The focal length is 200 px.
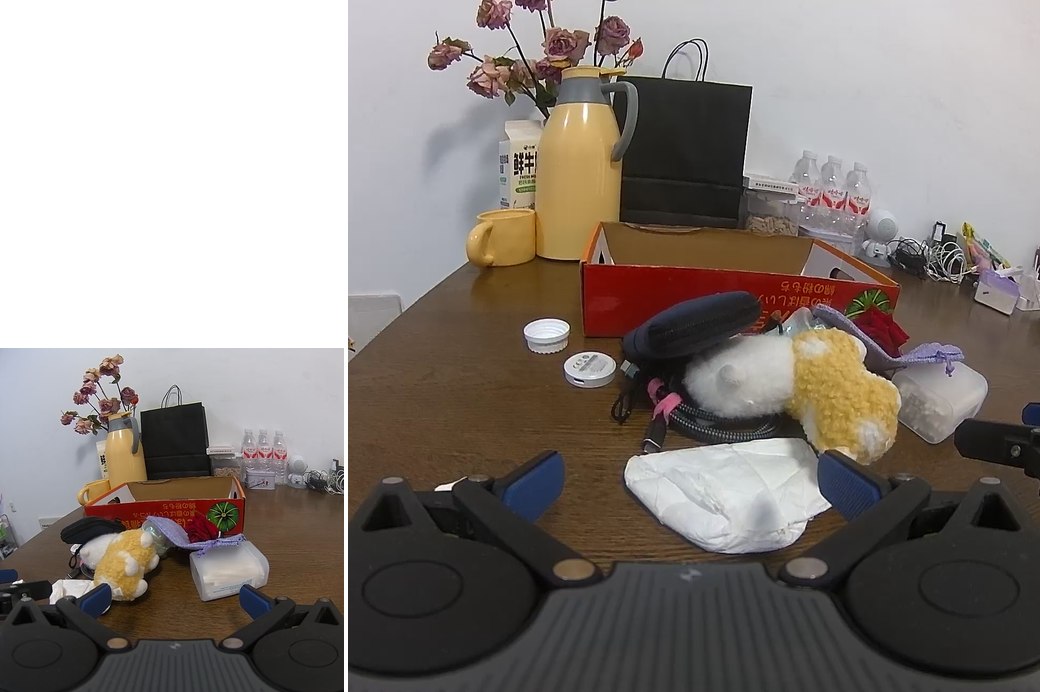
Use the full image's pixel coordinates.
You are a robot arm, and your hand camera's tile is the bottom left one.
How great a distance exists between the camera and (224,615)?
0.19 m

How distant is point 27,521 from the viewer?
130.3 centimetres

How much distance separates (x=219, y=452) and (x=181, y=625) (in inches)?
22.97

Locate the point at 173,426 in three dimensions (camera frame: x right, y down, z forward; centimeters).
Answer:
(0.3, -35.6, 68.8)

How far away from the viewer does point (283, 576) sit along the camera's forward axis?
231 mm

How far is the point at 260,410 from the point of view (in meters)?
0.66

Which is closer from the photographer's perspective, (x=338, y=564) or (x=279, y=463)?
(x=338, y=564)

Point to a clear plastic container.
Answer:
[228, 570]

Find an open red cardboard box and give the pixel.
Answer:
(175, 509)

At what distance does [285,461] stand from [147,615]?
2.458 ft

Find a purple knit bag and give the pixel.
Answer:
(175,530)

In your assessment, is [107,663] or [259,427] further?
[259,427]

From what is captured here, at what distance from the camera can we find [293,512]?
435 millimetres

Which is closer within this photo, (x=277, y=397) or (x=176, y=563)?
(x=176, y=563)

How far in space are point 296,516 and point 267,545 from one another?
0.580 feet

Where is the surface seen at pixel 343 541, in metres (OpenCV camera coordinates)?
(0.342, 0.032, 0.280)

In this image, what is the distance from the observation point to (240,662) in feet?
0.14

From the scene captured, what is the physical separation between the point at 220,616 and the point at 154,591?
3.61 inches

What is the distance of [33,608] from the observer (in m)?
0.06

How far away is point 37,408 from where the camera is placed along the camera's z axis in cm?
89.9
